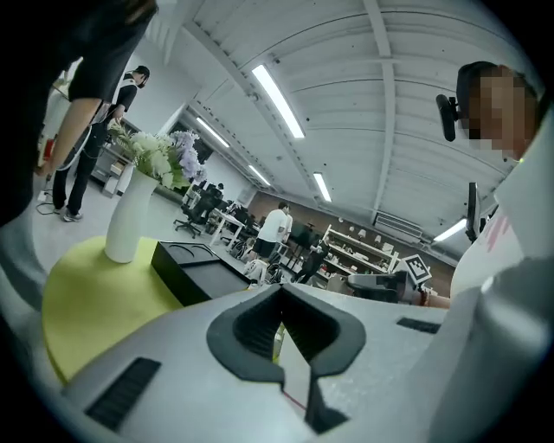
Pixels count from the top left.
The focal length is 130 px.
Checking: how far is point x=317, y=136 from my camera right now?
I'd say 232.8 cm.
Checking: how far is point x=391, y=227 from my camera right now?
I'd say 313.0 cm.
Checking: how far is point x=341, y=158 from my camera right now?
I'd say 255.3 cm.
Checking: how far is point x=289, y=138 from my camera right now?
I'd say 282.8 cm.
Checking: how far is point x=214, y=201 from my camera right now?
I'd say 273.1 cm.
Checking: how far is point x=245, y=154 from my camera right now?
I'd say 439.3 cm.
